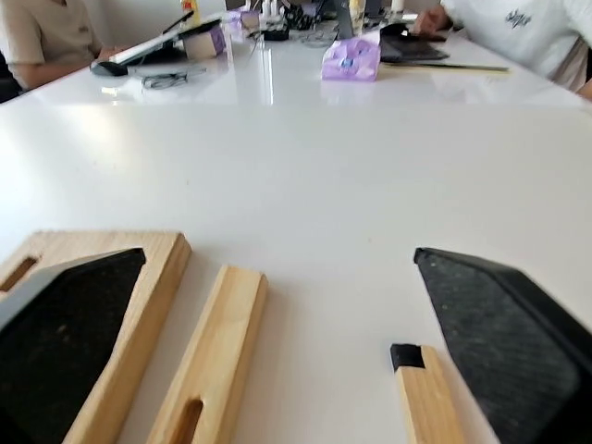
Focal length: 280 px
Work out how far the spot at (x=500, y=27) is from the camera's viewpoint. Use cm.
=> 78.2 cm
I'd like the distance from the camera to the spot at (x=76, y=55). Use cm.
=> 108.5 cm
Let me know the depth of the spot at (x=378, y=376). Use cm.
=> 16.9 cm
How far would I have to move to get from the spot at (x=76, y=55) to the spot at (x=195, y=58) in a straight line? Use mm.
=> 667 mm
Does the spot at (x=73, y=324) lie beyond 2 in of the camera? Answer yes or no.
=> yes
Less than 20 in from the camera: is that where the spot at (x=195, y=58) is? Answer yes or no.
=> no
